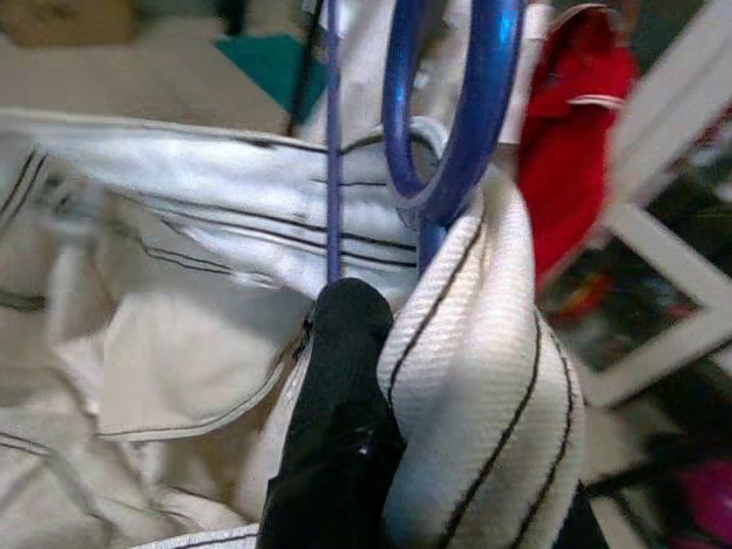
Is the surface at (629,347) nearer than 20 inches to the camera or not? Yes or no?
No.
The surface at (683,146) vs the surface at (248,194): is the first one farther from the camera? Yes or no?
Yes.
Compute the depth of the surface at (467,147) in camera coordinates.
Around 2.5 inches.
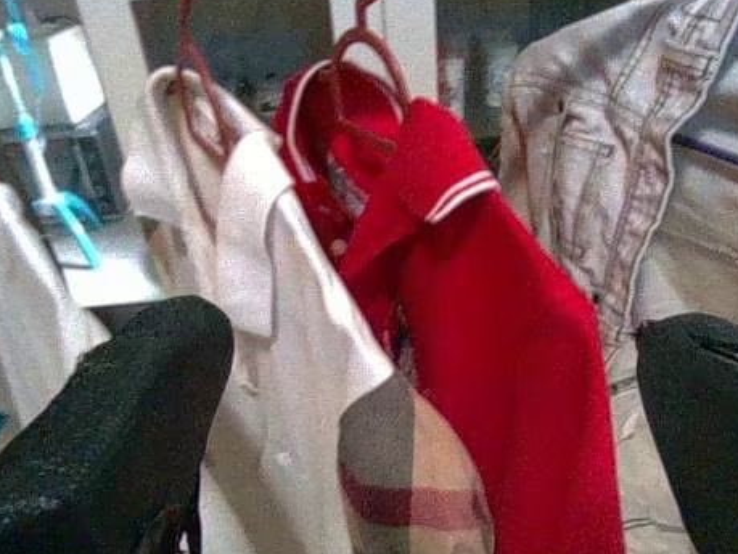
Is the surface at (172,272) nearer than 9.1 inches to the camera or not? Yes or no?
No.
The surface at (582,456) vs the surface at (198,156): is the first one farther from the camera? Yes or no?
No.
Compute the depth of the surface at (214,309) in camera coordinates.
Around 3.9 inches.
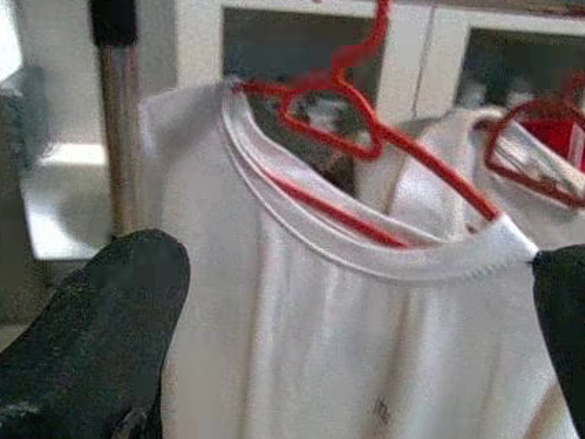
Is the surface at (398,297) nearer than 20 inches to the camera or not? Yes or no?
Yes.
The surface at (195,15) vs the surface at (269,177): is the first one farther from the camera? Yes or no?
Yes.
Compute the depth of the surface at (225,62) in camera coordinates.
Around 31.0 inches.
